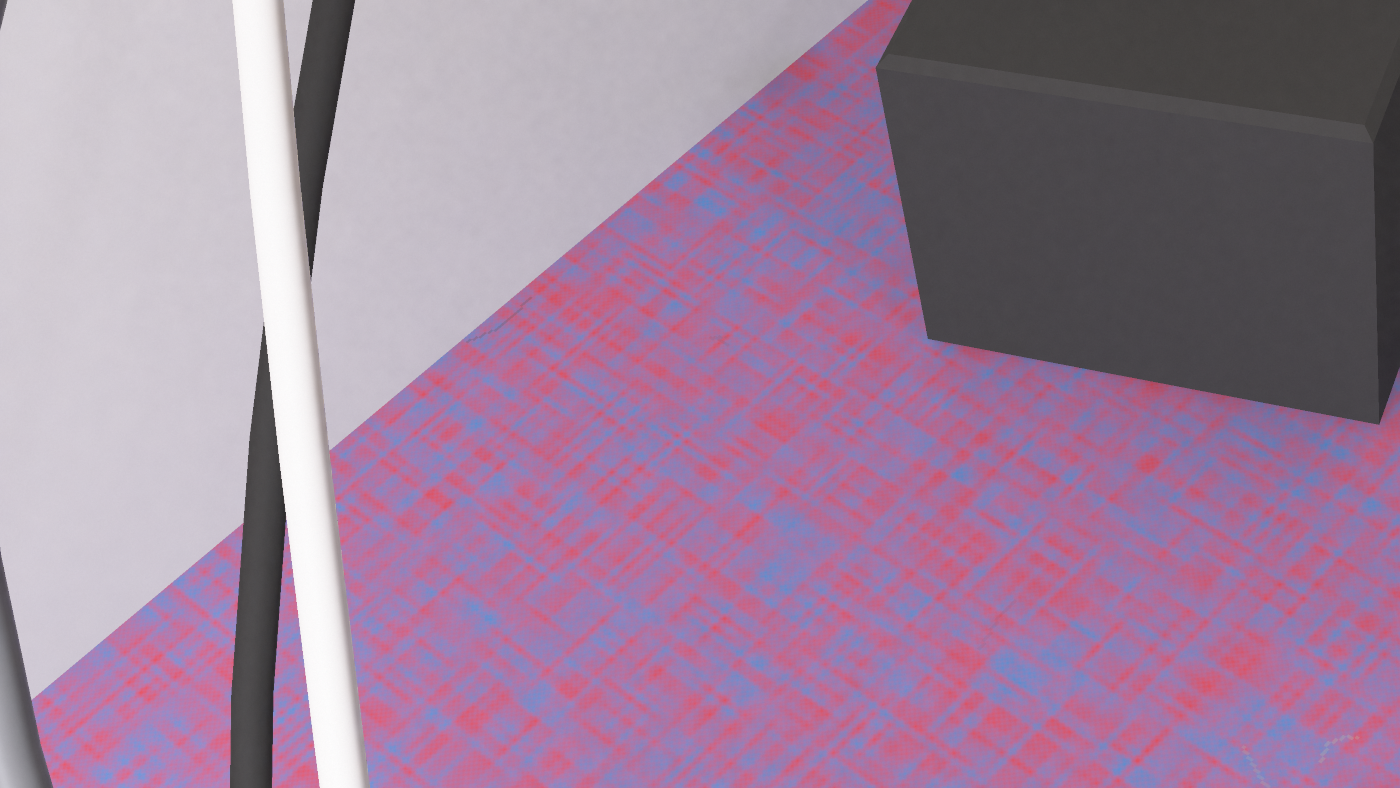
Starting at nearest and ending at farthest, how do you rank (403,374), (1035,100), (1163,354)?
1. (1035,100)
2. (1163,354)
3. (403,374)

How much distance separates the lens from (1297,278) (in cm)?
51.6

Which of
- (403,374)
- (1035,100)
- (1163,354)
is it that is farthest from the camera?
(403,374)

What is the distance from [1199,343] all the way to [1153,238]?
0.091 feet

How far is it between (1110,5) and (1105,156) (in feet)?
0.090

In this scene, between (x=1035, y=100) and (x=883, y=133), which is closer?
(x=1035, y=100)

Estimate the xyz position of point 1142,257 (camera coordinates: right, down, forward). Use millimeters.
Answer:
(81, -25, 528)

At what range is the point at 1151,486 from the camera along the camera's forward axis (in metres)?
0.540

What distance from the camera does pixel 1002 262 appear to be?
545 mm

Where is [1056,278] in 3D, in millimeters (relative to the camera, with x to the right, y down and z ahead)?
(67, -22, 542)

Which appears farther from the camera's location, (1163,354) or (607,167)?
(607,167)

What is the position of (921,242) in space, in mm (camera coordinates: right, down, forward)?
(42, -29, 550)

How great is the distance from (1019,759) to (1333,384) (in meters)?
0.094

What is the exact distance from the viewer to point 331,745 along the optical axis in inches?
12.38

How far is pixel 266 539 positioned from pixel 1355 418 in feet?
0.860

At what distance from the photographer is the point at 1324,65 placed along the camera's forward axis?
0.495m

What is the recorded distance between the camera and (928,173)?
534 millimetres

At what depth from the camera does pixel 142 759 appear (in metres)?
0.542

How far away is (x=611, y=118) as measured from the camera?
601 millimetres

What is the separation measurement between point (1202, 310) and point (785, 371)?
0.289 feet

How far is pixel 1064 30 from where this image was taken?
51.3 centimetres

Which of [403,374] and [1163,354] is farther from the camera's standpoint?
[403,374]

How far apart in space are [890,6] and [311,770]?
0.730 ft
